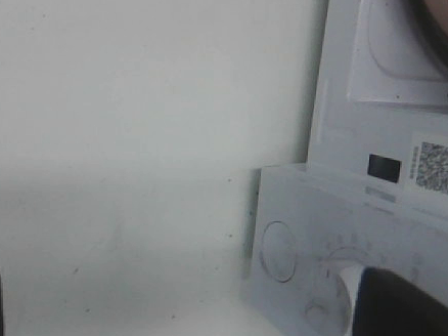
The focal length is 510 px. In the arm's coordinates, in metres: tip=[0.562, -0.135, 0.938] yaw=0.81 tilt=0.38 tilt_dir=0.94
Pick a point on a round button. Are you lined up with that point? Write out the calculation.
Round button: pixel (277, 251)
Going straight down, the gripper lands at: (49, 130)
Offset right in the image ~ 0.128 m
Offset up in the image ~ -0.077 m
Image right, in the arm's axes = (cos(yaw), sin(yaw)) = (cos(0.81), sin(0.81)) = (0.689, 0.724)
Image up, in the arm's axes = (-sin(yaw), cos(yaw)) = (-0.724, 0.689)
Move = offset right * image right + offset up * image up = 0.128 * (0.689, 0.724) + (-0.077) * (-0.724, 0.689) = (0.144, 0.040) m
Goal = tip + move = (0.562, -0.135) + (0.144, 0.040) = (0.706, -0.095) m
Length of the move = sqrt(0.144**2 + 0.040**2) = 0.149 m
Lined up (within 0.02 m)? 0.149 >= 0.02, so no
